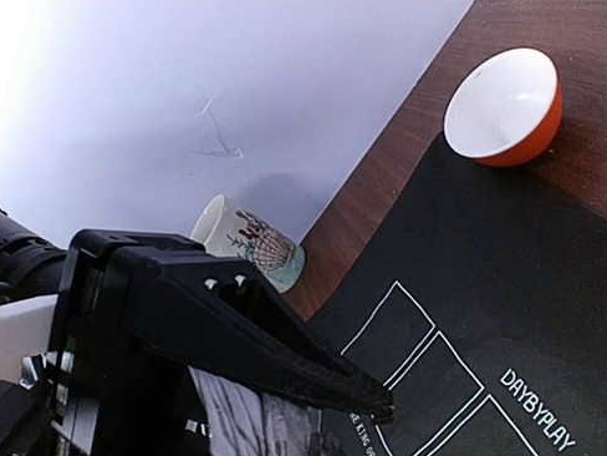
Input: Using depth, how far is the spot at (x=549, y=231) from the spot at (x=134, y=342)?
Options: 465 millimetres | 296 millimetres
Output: 296 millimetres
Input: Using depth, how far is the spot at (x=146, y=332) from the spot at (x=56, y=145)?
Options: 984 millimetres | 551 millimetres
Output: 551 millimetres
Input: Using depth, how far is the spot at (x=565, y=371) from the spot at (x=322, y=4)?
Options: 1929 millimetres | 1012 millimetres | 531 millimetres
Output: 531 millimetres
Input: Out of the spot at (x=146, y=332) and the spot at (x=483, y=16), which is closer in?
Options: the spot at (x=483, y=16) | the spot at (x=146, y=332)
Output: the spot at (x=146, y=332)
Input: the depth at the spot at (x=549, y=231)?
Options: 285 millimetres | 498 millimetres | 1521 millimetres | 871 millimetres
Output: 285 millimetres
